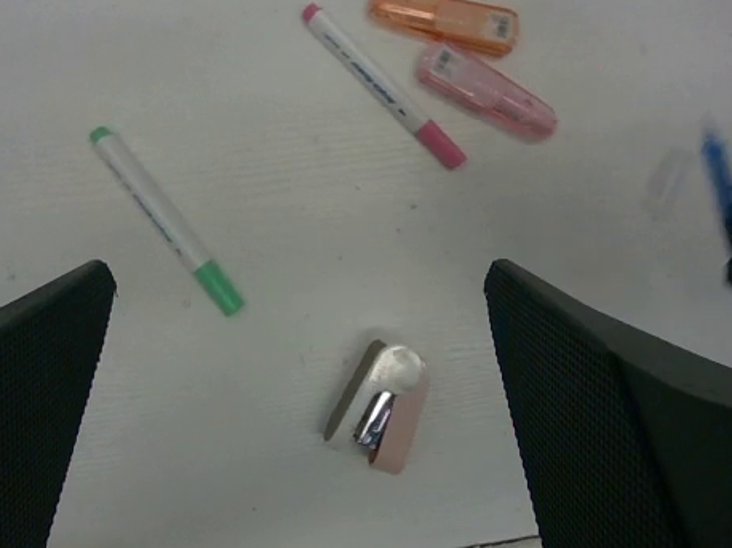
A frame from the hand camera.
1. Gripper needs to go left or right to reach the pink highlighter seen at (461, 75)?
right
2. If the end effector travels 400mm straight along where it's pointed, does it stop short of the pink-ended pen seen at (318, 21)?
no
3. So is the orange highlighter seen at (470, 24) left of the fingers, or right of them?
right
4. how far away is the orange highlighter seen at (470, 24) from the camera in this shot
about 347mm
